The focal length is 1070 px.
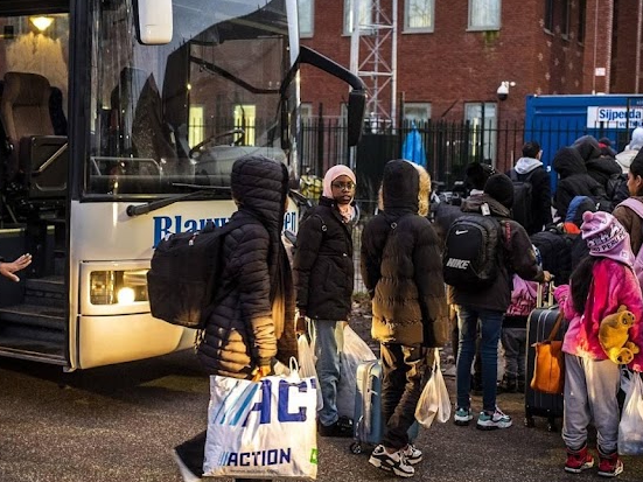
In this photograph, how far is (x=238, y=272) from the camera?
4879mm

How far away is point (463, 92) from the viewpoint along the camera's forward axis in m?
28.7

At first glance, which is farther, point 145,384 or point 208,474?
point 145,384

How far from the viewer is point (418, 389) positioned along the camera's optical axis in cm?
601

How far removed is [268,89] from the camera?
26.1 feet

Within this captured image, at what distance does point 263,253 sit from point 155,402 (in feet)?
9.93

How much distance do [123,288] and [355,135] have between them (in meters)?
2.79

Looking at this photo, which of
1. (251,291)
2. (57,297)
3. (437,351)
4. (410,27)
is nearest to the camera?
(251,291)

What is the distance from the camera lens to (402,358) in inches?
239

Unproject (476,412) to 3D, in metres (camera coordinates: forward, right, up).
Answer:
(7.56, 1.07, -1.19)

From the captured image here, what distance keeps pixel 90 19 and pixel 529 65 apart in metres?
22.6

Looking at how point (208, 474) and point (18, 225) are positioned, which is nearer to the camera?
point (208, 474)

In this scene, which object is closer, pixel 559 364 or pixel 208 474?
pixel 208 474

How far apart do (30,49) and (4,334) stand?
8.66 ft

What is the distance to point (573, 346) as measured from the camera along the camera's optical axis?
6119 mm

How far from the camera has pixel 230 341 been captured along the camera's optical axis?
4921mm

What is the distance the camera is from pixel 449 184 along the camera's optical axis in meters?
19.1

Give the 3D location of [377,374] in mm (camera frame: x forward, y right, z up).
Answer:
(6306, 323, -773)

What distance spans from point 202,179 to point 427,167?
1262 cm

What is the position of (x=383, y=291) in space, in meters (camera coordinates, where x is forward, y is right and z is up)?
(6.00, 0.34, -0.28)

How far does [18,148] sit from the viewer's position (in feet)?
26.9

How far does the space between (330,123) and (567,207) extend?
512 inches

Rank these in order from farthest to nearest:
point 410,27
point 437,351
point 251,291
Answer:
1. point 410,27
2. point 437,351
3. point 251,291
